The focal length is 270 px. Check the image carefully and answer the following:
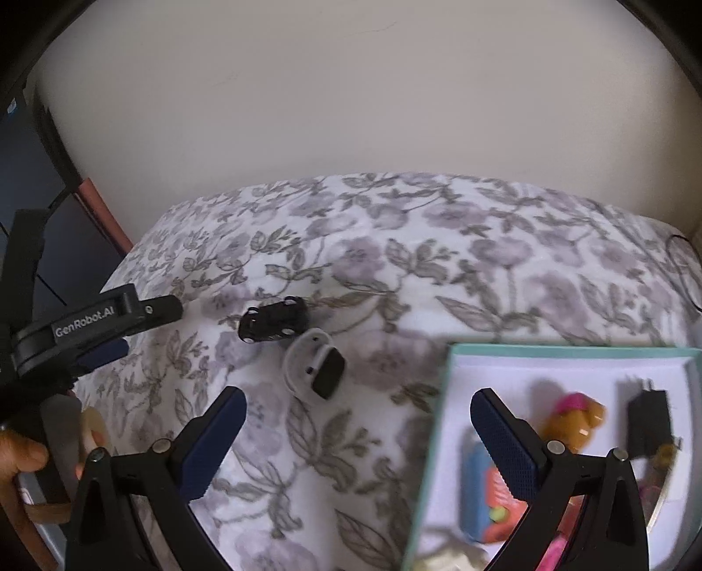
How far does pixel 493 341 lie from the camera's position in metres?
0.19

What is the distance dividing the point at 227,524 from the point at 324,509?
0.296 feet

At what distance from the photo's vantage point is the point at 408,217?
305mm

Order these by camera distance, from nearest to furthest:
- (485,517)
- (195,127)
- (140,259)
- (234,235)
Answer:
(485,517) < (234,235) < (195,127) < (140,259)

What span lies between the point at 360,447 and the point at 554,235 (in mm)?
294

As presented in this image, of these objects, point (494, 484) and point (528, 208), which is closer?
point (494, 484)

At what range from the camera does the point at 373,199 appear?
1.133 feet

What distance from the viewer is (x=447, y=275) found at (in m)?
0.24

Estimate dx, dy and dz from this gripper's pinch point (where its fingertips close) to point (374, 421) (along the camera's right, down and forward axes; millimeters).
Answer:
(13, 44, 54)

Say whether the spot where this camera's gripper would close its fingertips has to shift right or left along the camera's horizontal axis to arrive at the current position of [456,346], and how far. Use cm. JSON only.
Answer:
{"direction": "right", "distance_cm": 6.5}

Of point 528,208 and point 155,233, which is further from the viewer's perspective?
point 155,233

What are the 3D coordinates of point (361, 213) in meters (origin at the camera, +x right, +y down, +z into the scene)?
(0.007, -0.123, 0.332)

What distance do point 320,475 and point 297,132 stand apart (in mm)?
484

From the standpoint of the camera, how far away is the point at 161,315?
133 millimetres

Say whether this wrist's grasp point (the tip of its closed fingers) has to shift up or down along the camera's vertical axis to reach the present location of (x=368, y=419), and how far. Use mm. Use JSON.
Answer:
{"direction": "down", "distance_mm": 43}

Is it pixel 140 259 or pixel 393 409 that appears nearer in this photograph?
pixel 393 409

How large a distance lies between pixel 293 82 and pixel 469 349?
451 mm

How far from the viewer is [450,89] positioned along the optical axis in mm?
254

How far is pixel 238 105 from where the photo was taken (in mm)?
368

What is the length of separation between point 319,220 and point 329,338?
195mm

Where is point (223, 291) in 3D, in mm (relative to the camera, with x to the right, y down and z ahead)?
(-160, -22, 300)

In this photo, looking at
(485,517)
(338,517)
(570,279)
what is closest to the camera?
(485,517)

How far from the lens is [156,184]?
634 millimetres

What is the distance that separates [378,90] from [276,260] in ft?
0.93

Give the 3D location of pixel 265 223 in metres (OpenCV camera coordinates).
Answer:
(-0.139, -0.133, 0.384)

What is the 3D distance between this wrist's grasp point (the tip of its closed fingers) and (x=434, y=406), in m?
0.08

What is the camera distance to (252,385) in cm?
22.4
